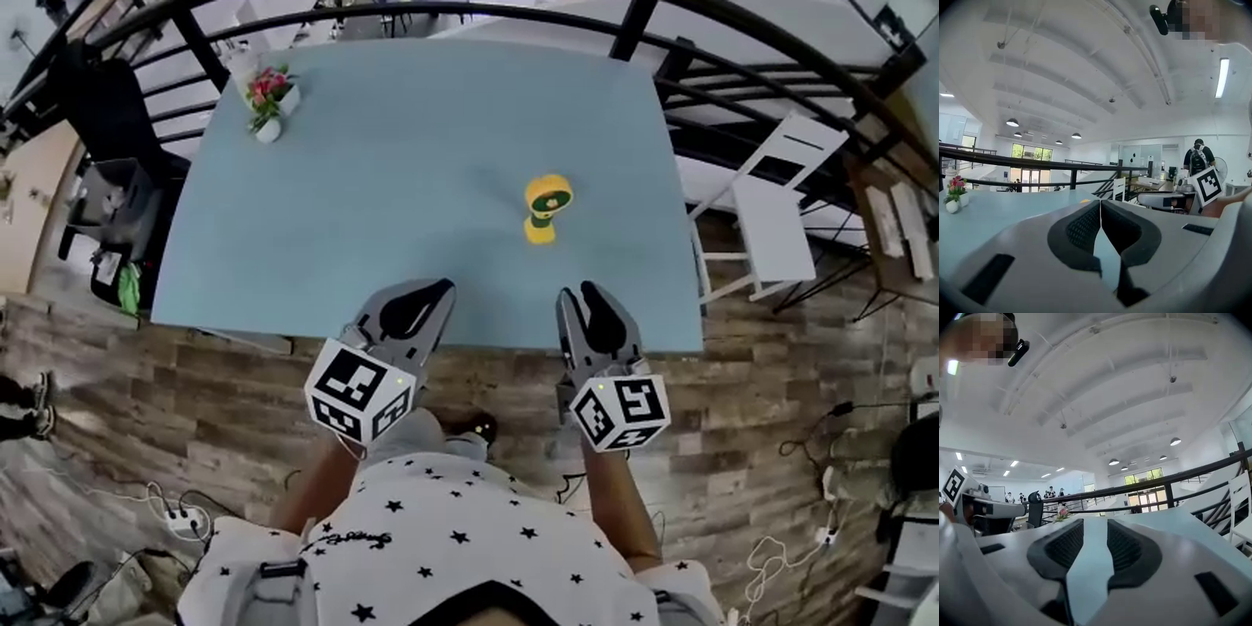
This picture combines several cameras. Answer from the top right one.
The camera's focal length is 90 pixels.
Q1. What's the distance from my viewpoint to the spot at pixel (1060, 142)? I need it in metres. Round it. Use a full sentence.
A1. The estimated depth of the spot at pixel (1060, 142) from the camera is 6.3m.

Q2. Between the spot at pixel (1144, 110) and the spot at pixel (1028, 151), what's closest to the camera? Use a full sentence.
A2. Out of the spot at pixel (1144, 110) and the spot at pixel (1028, 151), closest to the camera is the spot at pixel (1144, 110).

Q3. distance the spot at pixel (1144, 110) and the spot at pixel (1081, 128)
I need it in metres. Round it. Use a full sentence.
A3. The distance separating the spot at pixel (1144, 110) and the spot at pixel (1081, 128) is roughly 4.4m.

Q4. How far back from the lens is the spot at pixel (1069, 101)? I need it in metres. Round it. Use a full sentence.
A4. The spot at pixel (1069, 101) lies at roughly 3.9m from the camera.

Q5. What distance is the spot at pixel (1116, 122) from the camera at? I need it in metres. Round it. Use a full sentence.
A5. The depth of the spot at pixel (1116, 122) is 4.7m.

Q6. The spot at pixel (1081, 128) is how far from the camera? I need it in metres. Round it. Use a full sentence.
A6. Relative to the camera, the spot at pixel (1081, 128) sits at a depth of 6.6m.

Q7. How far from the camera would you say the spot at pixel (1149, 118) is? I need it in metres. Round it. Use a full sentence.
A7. The camera is separated from the spot at pixel (1149, 118) by 3.4m.

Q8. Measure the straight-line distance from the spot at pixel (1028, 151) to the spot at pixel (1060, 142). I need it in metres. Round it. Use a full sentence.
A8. Measured in 3D, the distance from the spot at pixel (1028, 151) to the spot at pixel (1060, 142) is 2.2m.

